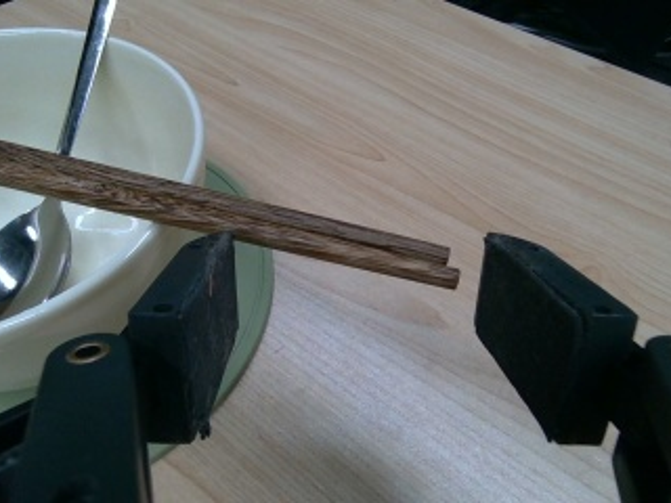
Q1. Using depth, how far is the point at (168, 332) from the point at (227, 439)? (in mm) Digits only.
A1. 94

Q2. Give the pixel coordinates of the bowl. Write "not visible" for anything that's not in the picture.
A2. (3, 210)

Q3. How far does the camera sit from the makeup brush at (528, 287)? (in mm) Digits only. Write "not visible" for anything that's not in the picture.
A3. not visible

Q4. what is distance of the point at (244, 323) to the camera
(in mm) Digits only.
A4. 163

